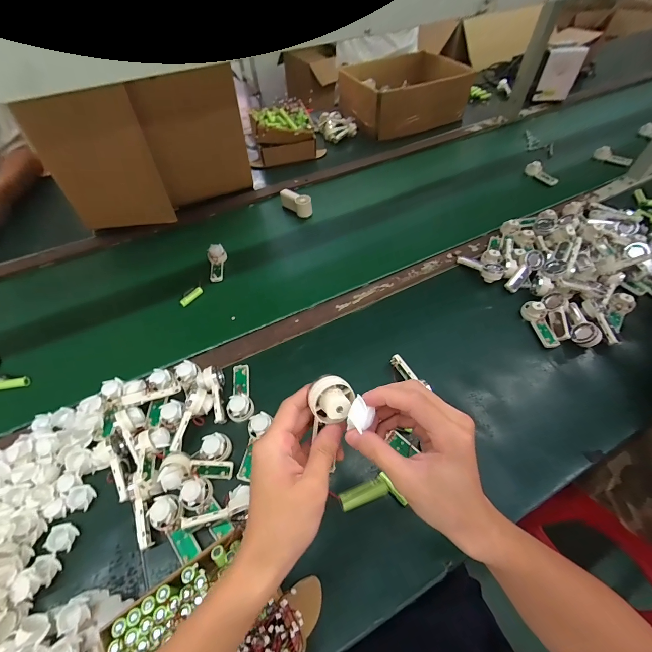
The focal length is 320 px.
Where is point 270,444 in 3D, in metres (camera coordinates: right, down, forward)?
(-0.043, 0.091, 0.244)

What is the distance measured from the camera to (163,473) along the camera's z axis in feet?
1.345

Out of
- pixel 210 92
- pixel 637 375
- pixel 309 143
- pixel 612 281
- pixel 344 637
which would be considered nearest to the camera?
pixel 344 637

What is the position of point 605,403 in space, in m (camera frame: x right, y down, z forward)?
(0.424, 0.117, 0.482)

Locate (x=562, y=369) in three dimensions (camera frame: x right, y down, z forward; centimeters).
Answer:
(39.2, 7.2, 52.8)

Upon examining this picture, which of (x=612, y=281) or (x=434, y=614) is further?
(x=612, y=281)

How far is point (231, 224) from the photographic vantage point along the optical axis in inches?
32.46

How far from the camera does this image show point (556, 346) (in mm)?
544

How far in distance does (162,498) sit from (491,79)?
1.667m

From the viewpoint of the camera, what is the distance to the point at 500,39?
47.88 inches

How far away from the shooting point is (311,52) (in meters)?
2.146

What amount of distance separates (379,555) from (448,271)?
0.508 meters

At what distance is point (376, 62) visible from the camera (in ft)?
3.630

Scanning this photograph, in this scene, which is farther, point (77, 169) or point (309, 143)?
point (309, 143)

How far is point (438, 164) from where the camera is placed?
94.9cm

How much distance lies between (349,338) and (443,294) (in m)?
0.220

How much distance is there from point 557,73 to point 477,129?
29.5 cm

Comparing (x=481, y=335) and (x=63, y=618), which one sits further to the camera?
(x=481, y=335)

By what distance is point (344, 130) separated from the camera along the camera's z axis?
0.978 metres

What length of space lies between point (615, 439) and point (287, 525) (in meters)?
0.503

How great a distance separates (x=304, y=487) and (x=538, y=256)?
2.063 feet

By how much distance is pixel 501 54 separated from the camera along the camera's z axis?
1244 mm

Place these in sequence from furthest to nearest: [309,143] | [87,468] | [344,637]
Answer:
[309,143] > [87,468] > [344,637]
